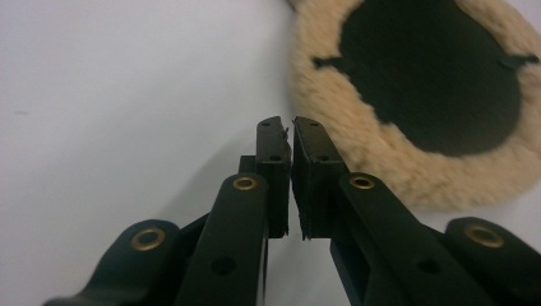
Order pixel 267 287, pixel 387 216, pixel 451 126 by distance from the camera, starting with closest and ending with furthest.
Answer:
1. pixel 387 216
2. pixel 267 287
3. pixel 451 126

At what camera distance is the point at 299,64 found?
0.14m

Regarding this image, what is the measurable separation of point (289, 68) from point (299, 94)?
0.063ft

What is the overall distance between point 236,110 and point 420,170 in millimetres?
93

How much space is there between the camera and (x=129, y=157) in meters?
0.12

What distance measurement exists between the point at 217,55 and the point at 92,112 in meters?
0.06

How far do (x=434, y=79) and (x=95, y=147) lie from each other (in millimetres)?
174

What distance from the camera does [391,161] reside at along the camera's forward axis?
123 millimetres

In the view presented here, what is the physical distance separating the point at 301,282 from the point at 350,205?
0.190 ft

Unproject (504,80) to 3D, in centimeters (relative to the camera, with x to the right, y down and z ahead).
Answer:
(14.0, -4.3, 16.4)

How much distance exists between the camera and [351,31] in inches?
6.09

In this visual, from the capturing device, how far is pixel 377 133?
0.13 metres

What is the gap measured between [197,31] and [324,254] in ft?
0.41

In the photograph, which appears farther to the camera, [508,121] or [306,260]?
[508,121]

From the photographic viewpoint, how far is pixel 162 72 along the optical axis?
132 mm

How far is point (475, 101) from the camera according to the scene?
155 mm

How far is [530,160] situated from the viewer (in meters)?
0.15

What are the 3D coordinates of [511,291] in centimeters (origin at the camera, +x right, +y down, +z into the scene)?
(4.2, 2.4, 4.8)

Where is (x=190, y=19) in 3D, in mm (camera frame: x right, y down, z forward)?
(-42, -71, 146)

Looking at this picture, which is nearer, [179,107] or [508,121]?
[179,107]

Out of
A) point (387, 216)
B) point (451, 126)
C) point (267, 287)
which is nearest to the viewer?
point (387, 216)

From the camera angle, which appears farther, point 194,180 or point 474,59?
point 474,59

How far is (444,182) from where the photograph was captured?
132 millimetres
